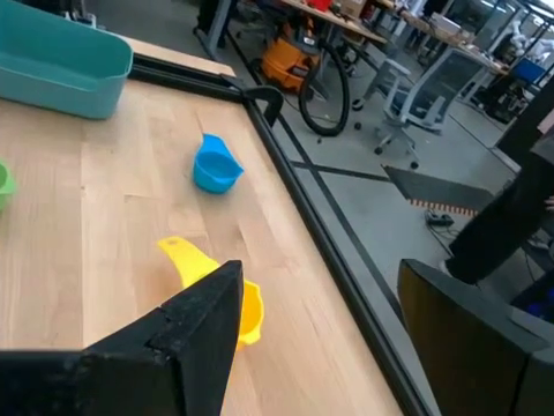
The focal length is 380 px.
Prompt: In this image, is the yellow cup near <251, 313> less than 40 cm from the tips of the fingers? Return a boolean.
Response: True

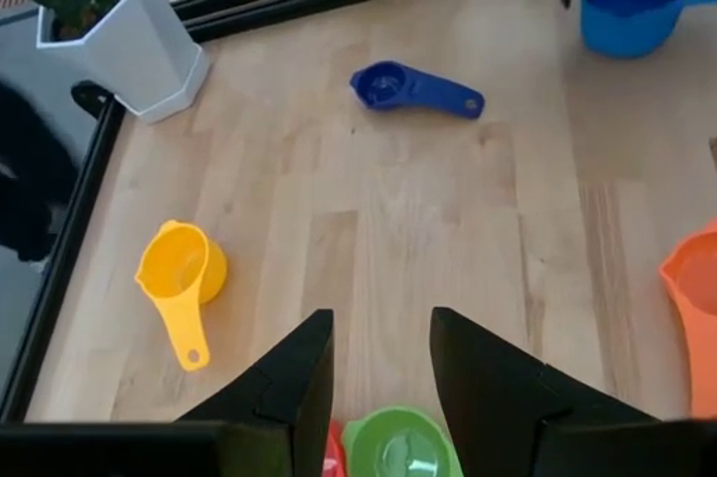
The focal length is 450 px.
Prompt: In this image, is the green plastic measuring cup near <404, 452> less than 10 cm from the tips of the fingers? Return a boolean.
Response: False

